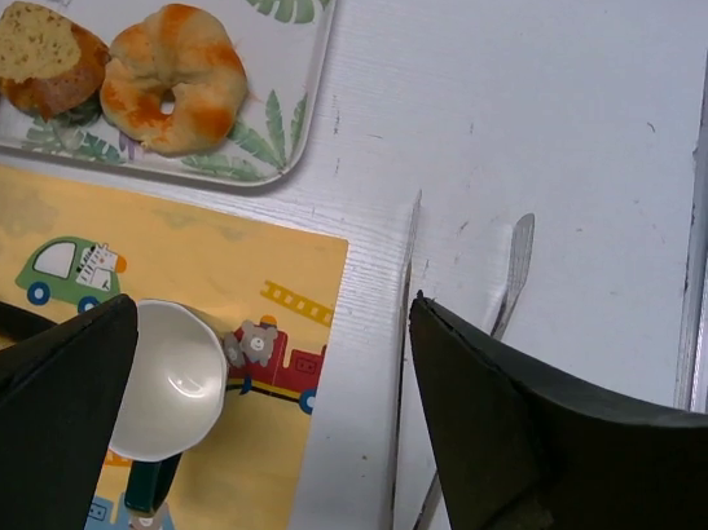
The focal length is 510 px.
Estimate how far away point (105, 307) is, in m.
0.134
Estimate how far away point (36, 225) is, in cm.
40.1
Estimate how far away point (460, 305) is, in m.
0.375
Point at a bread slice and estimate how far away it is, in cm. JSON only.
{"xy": [44, 60], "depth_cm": 37.5}
